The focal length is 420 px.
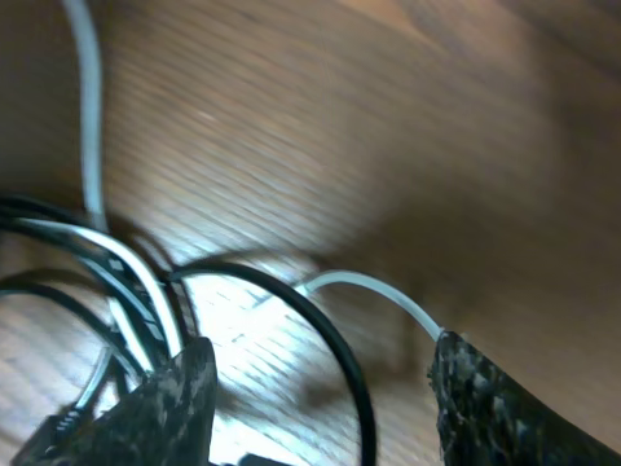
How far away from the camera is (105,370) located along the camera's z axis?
5.92 inches

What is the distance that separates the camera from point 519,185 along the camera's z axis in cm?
13.0

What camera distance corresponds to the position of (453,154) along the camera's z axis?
0.435ft

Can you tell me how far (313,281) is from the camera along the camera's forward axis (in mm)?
140

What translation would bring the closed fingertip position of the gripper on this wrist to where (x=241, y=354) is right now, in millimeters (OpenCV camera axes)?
(-25, 7, 49)

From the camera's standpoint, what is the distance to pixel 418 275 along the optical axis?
13.5 centimetres

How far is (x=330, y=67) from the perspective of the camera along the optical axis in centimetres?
13.7

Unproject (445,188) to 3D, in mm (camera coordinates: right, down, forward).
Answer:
(43, -14, 133)

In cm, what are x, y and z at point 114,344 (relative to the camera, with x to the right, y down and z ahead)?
(-7.0, 4.0, 14.9)

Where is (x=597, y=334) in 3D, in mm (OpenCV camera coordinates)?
(89, 31, 128)

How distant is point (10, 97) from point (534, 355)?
20.2cm

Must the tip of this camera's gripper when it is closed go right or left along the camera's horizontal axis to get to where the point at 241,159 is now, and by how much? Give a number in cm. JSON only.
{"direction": "left", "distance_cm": 2.4}

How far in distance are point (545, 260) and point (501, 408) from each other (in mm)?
79

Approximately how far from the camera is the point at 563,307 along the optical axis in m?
0.129

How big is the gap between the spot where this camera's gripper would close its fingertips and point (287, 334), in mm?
47

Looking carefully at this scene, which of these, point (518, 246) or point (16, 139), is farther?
point (16, 139)

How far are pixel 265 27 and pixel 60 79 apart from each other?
77mm

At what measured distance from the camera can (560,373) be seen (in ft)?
0.426

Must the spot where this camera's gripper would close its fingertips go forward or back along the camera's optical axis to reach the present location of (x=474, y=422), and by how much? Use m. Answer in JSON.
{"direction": "back", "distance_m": 0.028}

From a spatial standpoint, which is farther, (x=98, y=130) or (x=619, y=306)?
(x=98, y=130)

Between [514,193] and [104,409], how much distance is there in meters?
0.159

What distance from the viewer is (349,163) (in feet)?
0.450

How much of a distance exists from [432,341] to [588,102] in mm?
88

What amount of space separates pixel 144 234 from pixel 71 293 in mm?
35

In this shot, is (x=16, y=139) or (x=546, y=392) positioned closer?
(x=546, y=392)
